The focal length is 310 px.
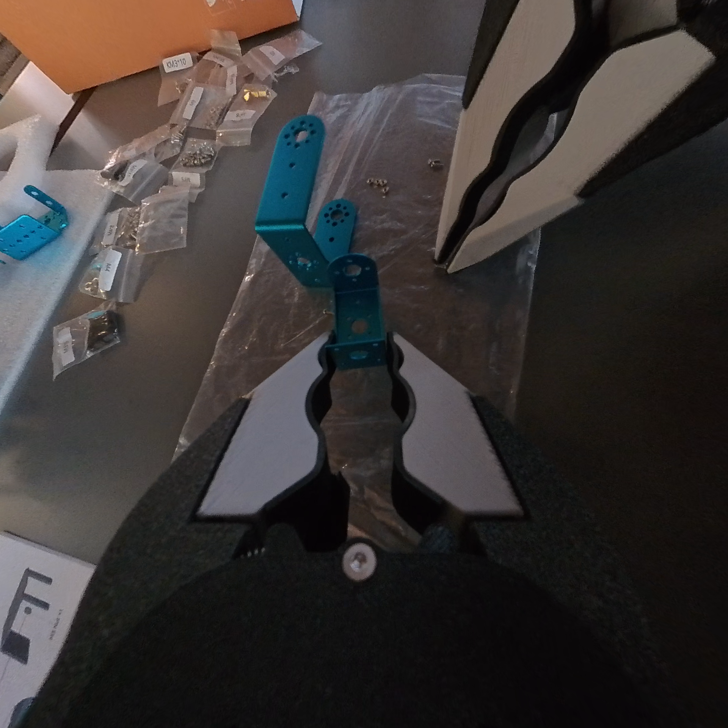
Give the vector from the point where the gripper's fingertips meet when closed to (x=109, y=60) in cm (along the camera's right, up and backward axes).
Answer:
(-25.7, 29.1, -15.5)

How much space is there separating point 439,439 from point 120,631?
6.9cm

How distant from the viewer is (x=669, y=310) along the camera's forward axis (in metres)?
0.140

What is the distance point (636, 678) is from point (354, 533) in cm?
11.6

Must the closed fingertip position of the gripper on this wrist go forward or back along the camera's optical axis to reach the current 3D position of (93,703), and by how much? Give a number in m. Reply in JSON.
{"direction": "back", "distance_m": 0.115}

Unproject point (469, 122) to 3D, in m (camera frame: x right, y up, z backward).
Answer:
(0.044, 0.100, -0.127)

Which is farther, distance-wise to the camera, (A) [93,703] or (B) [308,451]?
(B) [308,451]

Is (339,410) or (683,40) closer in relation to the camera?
(683,40)

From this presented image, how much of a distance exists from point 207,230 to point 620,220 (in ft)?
0.849

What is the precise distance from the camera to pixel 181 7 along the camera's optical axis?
0.871 feet

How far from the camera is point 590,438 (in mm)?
133

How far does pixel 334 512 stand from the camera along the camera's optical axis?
5.85 inches

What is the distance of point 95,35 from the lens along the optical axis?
288 millimetres

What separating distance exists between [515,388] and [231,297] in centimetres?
18.0

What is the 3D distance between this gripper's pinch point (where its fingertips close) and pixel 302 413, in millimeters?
73

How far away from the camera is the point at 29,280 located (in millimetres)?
255

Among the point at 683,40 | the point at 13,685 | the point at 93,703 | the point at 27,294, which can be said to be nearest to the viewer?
the point at 93,703

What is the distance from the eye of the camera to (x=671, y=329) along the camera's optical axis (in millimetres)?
137

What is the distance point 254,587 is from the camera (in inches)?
1.90

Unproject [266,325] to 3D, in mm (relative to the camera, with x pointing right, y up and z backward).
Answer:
(-61, 24, -190)

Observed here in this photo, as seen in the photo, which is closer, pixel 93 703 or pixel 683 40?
pixel 93 703

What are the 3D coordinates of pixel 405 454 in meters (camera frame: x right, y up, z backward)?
(0.010, -0.023, -0.076)

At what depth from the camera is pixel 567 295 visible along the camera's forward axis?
152 millimetres

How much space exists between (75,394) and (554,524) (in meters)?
0.282

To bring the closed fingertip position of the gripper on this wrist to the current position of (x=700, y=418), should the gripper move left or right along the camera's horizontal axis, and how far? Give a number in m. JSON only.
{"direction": "right", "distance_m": 0.139}

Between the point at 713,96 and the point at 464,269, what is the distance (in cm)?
9.6

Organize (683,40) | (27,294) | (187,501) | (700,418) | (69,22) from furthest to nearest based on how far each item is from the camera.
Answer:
1. (69,22)
2. (27,294)
3. (700,418)
4. (683,40)
5. (187,501)
